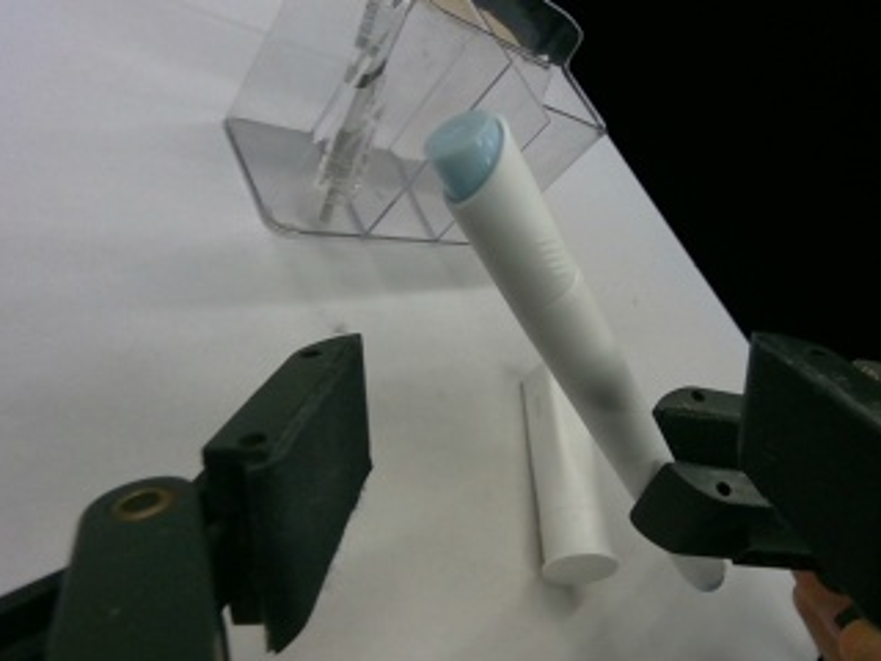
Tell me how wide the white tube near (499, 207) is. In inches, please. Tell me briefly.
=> Around 0.5 inches, I'd say.
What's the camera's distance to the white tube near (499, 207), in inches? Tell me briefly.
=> Close to 3.2 inches.
